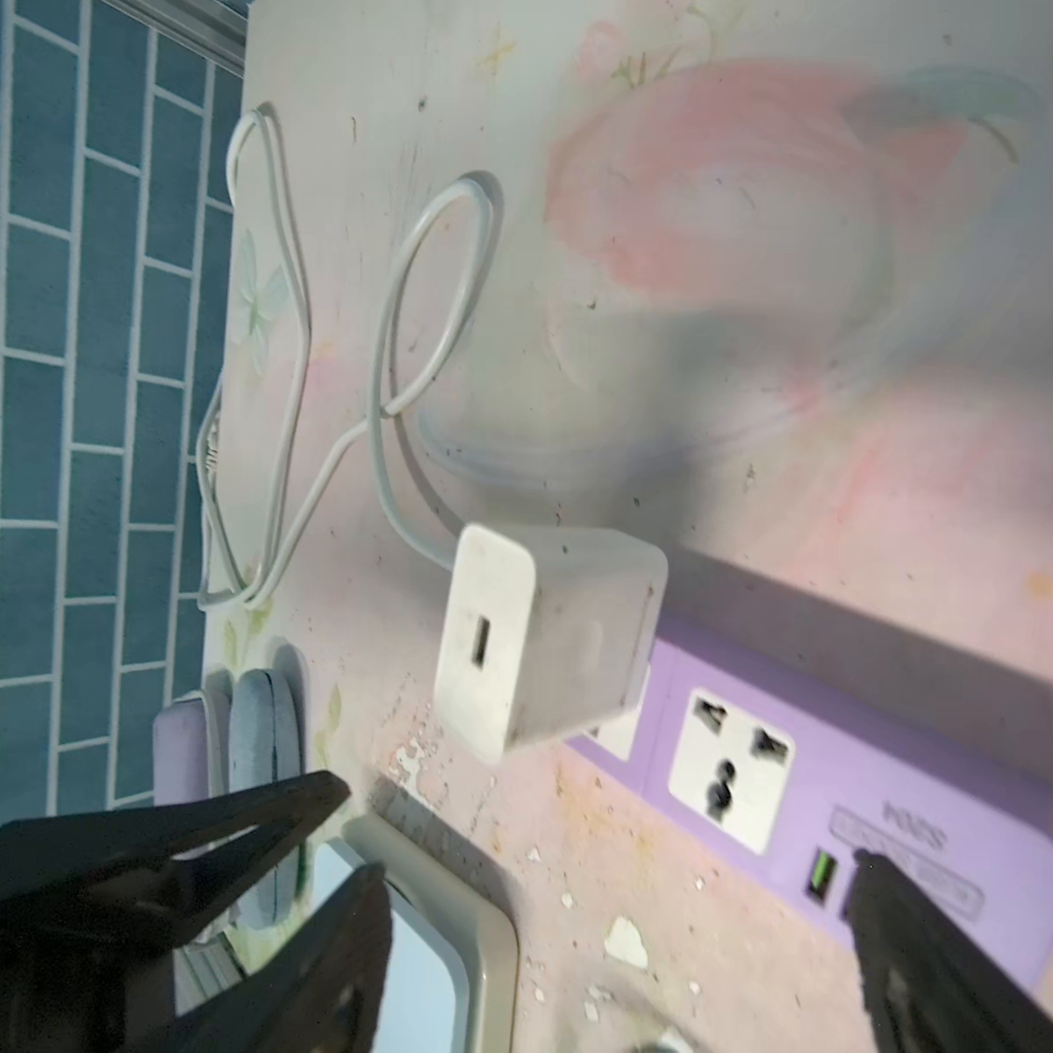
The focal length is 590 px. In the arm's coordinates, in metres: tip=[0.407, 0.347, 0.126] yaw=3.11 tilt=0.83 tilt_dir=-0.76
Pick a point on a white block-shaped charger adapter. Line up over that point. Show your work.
White block-shaped charger adapter: at (555, 601)
Where the gripper would land: (806, 762)
Offset right in the image ≈ -0.043 m
Offset up in the image ≈ 0.041 m
Image right, in the arm's axes = (cos(yaw), sin(yaw)) = (cos(3.11), sin(3.11)) = (-1.000, 0.032)
Image up, in the arm's axes = (-sin(yaw), cos(yaw)) = (-0.032, -1.000)
Move = offset right × image right + offset up × image up = -0.043 × (-1.000, 0.032) + 0.041 × (-0.032, -1.000) = (0.042, -0.042) m
Goal = tip + move = (0.407, 0.347) + (0.042, -0.042) = (0.449, 0.305) m
Length of the move = √(0.042² + (-0.042)²) = 0.059 m
Already lined up (within 0.02 m)? 0.059 ≥ 0.02, so no
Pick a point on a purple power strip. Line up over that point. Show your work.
Purple power strip: at (888, 791)
Where the gripper would land: (806, 762)
Offset right in the image ≈ 0.020 m
Offset up in the image ≈ -0.003 m
Image right, in the arm's axes = (cos(yaw), sin(yaw)) = (cos(3.11), sin(3.11)) = (-1.000, 0.032)
Image up, in the arm's axes = (-sin(yaw), cos(yaw)) = (-0.032, -1.000)
Move = offset right × image right + offset up × image up = 0.020 × (-1.000, 0.032) + (-0.003) × (-0.032, -1.000) = (-0.020, 0.004) m
Goal = tip + move = (0.407, 0.347) + (-0.020, 0.004) = (0.387, 0.351) m
Length of the move = √((-0.020)² + 0.004²) = 0.02040 m
Already lined up (within 0.02 m)? 0.02040 ≥ 0.02, so no
